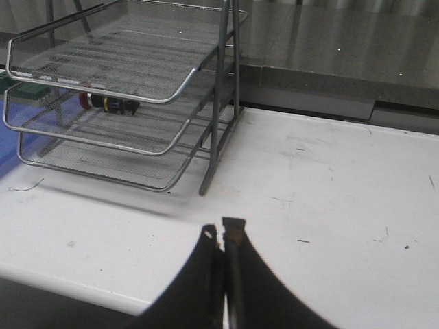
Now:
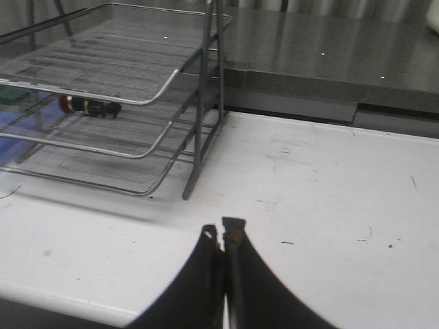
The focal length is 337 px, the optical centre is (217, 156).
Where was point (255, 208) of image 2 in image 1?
[271, 205]
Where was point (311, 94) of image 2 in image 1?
[328, 91]
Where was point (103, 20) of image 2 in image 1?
[121, 16]
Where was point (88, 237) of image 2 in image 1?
[108, 231]
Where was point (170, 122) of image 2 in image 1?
[188, 120]
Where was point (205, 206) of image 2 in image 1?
[221, 203]
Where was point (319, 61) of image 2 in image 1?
[335, 57]
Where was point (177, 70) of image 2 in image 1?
[195, 68]
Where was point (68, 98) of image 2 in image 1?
[88, 95]
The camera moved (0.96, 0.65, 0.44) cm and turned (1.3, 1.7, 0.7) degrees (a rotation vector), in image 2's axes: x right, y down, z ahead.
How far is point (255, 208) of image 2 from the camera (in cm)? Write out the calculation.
In image 1: (271, 205)
Lens distortion: small
Corrected for the turn = (271, 205) rotated by (-1.3, -1.7, -0.7) degrees = (262, 212)
Parallax in x = 262 − 255 = 7 px, too small to triangulate
Depth by eye ≈ 48.0 cm
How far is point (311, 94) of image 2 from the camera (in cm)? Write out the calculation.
In image 1: (328, 91)
Lens distortion: small
Corrected for the turn = (328, 91) rotated by (-1.3, -1.7, -0.7) degrees = (316, 98)
Parallax in x = 316 − 311 = 5 px, too small to triangulate
Depth by eye ≈ 66.5 cm
